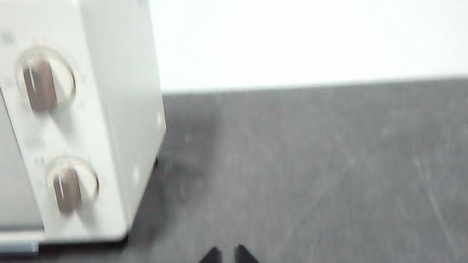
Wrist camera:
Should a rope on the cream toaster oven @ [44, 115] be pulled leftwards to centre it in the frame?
No.
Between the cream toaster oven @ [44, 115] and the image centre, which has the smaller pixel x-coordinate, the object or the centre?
The object.
